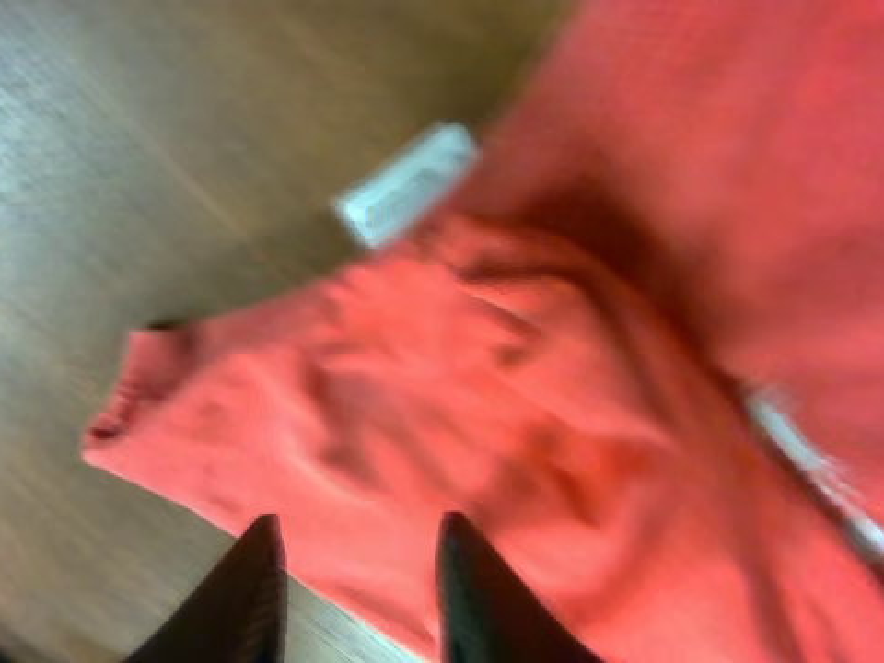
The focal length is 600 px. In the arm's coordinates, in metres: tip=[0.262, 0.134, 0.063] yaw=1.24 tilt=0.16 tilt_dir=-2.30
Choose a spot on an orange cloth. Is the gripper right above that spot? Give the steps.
Orange cloth: pixel (689, 231)
Where the gripper would land: (403, 369)
Error right in the image ≈ 0.065 m
Error up in the image ≈ 0.037 m
Image right, in the arm's axes = (cos(yaw), sin(yaw)) = (cos(1.24), sin(1.24)) = (0.325, 0.946)
Image up, in the arm's axes = (-sin(yaw), cos(yaw)) = (-0.946, 0.325)
Move = error right × image right + error up × image up = 0.065 × (0.325, 0.946) + 0.037 × (-0.946, 0.325) = (-0.014, 0.074) m
Goal = tip + move = (0.262, 0.134) + (-0.014, 0.074) = (0.248, 0.208) m
Length of the move = √((-0.014)² + 0.074²) = 0.075 m
Lined up (within 0.02 m)? 0.075 ≥ 0.02, so no
